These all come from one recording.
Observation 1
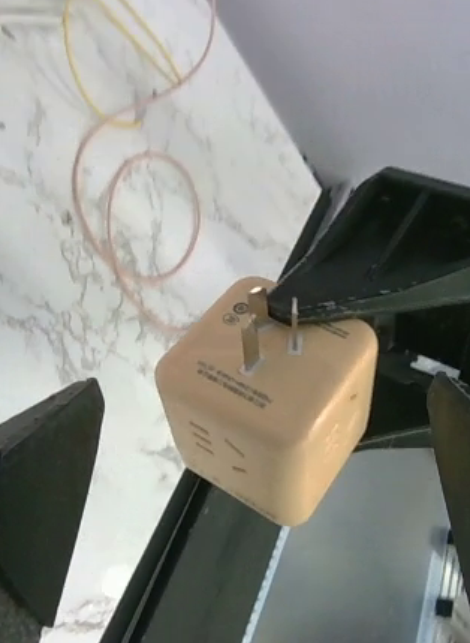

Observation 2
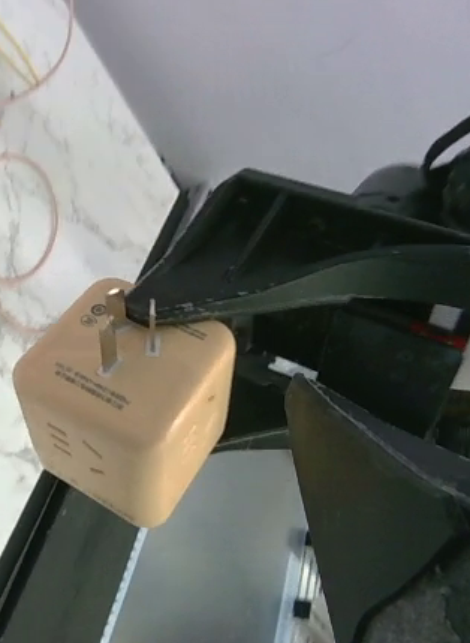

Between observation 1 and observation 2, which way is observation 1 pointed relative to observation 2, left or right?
left
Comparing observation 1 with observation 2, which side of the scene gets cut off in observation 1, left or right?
right
